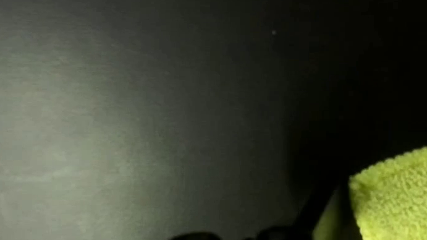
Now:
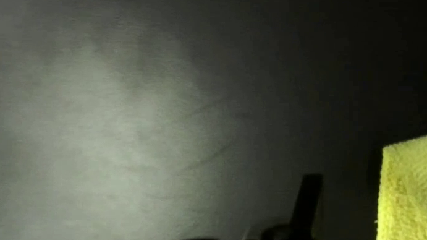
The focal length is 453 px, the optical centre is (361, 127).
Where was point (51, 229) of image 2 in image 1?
out of view
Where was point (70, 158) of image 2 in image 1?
out of view
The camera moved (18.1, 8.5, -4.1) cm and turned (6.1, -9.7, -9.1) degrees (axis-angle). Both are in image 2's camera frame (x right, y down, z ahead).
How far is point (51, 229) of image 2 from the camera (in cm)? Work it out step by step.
Same point in image 1: out of view, so can't triangulate
Depth: about 20.9 cm
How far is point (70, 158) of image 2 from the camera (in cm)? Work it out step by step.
Same point in image 1: out of view, so can't triangulate
Depth: about 20.1 cm
